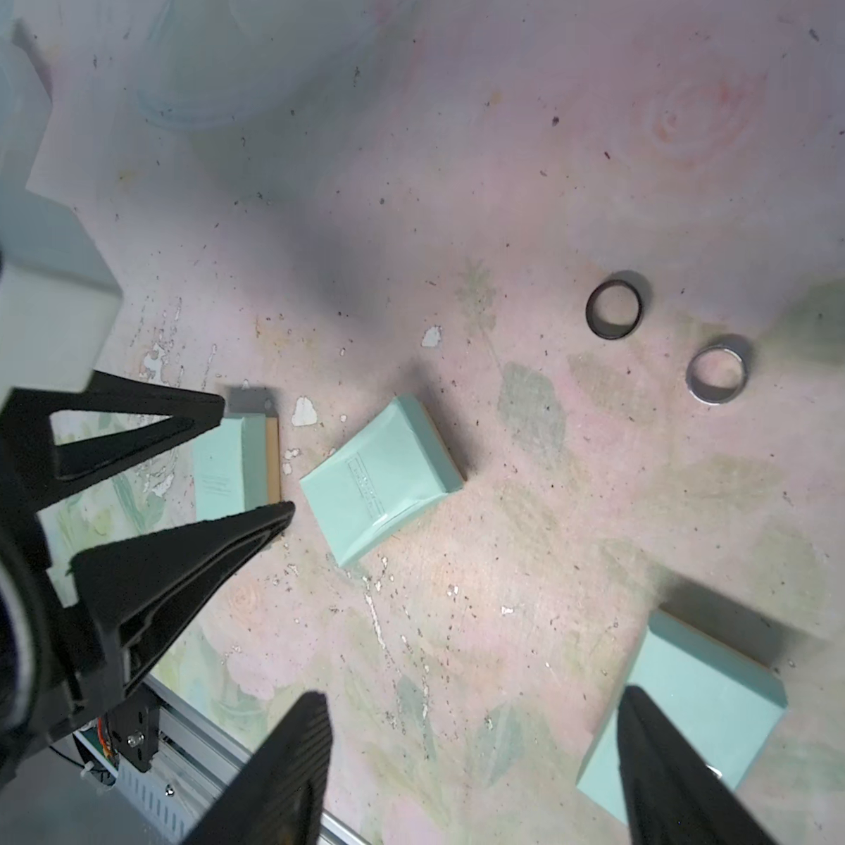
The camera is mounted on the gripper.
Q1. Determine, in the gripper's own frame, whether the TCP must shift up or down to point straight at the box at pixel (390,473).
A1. Down.

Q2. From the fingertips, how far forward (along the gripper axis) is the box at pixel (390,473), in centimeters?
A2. Roughly 14.0 cm.

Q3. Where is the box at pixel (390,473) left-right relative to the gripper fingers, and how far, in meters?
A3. Left: 0.036 m.

